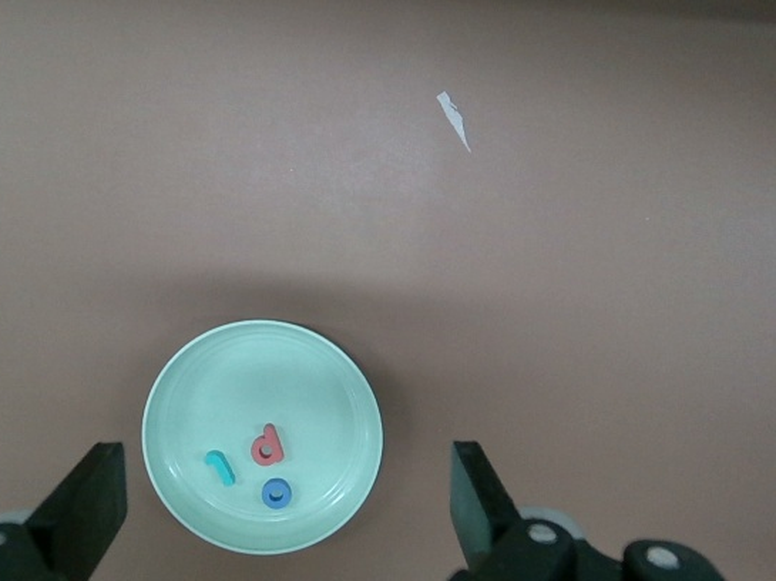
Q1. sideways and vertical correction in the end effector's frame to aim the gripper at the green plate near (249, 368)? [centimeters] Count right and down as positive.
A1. (-5.4, 6.9)

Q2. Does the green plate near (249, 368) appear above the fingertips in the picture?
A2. yes

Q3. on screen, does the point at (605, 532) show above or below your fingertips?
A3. below

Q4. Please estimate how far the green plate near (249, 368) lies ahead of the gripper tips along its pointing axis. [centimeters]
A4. 30.0

